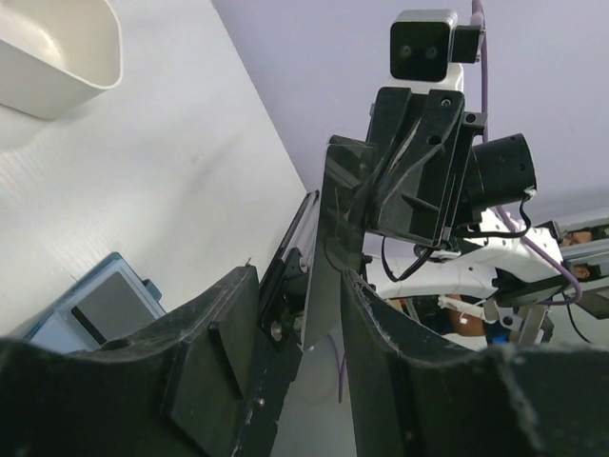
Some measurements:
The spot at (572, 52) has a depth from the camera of 62.3 centimeters.
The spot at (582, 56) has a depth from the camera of 62.5 centimeters.
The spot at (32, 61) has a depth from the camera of 26.7 centimeters.
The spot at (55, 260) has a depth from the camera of 31.6 centimeters.
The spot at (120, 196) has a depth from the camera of 38.9 centimeters.
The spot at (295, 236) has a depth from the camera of 72.6 centimeters.
